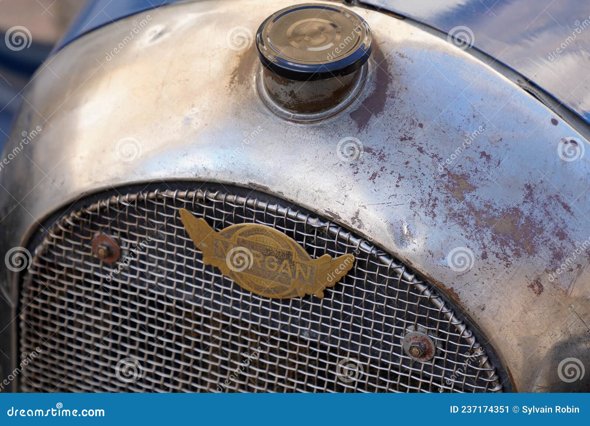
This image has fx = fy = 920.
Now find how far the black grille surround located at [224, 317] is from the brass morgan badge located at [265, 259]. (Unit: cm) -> 6.2 cm
